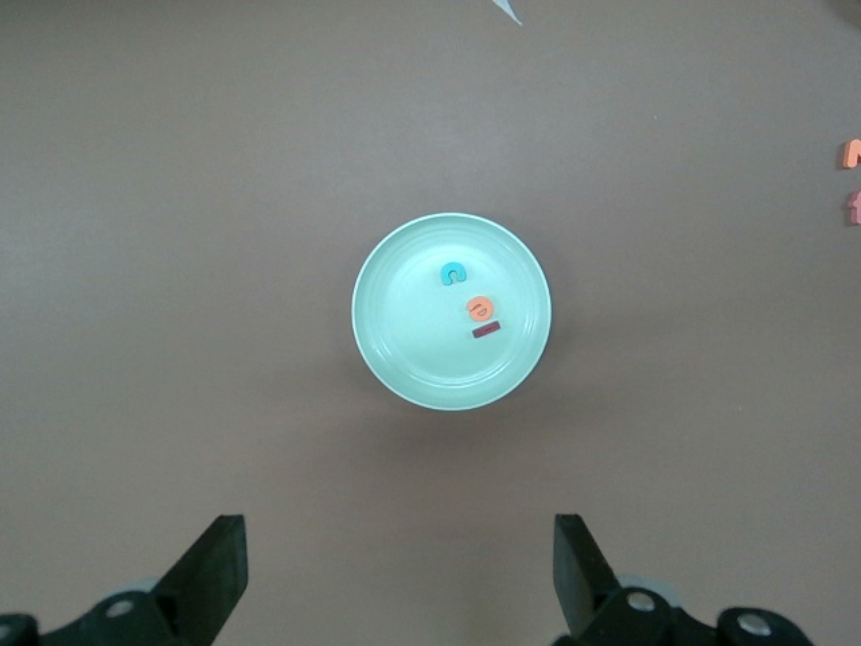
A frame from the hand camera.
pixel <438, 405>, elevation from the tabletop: 1.0 inches
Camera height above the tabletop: 21.1 inches
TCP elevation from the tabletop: 15.2 inches
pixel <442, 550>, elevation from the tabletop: 0.0 inches
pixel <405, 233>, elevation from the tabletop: 0.7 inches
